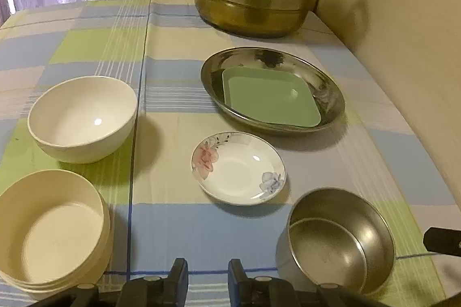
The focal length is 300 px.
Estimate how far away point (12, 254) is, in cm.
24.3
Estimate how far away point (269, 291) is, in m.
0.096
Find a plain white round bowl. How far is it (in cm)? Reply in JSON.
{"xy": [82, 118], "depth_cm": 34.1}
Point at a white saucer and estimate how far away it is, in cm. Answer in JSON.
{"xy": [238, 168], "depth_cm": 34.8}
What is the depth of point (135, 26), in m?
0.560
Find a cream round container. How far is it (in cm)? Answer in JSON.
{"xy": [49, 225], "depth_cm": 27.7}
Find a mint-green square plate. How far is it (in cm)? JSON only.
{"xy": [270, 97], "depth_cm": 43.8}
